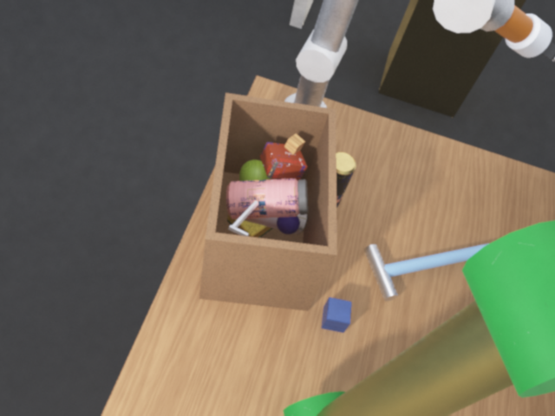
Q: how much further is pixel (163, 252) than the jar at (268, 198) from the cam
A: Pixel (163, 252) is farther by 96.2 centimetres.
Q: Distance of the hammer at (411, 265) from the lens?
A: It's roughly 110.2 centimetres from the lens.
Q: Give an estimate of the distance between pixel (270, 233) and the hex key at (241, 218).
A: ~20.2 centimetres
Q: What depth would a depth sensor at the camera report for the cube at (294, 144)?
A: Somewhere near 102.3 centimetres.
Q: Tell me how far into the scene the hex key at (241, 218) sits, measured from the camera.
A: Roughly 92.2 centimetres from the viewpoint.
